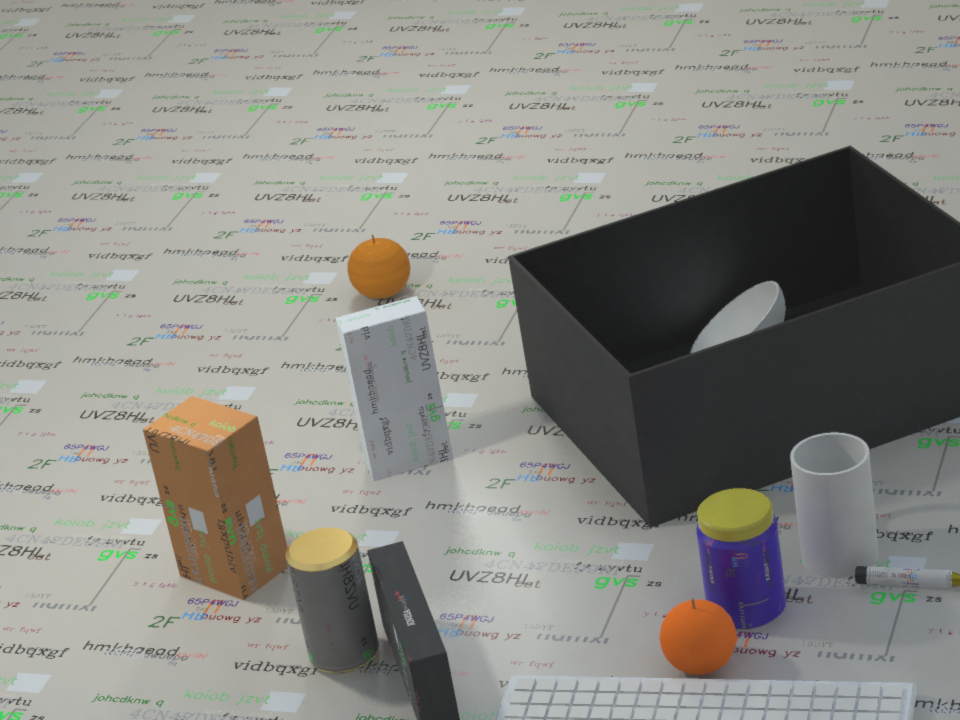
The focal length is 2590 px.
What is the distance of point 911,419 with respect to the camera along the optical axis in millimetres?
2567

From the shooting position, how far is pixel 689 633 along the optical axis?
7.397 feet

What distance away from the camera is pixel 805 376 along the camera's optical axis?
8.188ft

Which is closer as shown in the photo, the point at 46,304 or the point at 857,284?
the point at 857,284

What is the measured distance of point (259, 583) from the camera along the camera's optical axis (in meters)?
2.512

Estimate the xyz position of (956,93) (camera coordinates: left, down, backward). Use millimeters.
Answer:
(-595, -333, -3239)

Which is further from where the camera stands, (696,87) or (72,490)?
(696,87)

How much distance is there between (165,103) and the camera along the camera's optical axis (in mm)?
3601

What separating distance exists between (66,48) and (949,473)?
1.802 m

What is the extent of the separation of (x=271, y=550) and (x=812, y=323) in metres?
0.566

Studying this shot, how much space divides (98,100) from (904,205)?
138.8 centimetres

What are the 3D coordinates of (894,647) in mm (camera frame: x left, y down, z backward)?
(-365, 253, -2280)

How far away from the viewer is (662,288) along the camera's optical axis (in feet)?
9.030

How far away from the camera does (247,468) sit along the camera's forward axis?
2.463 m

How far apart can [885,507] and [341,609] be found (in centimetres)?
53.6

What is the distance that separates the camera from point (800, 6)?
3.554 meters

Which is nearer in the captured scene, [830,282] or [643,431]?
[643,431]
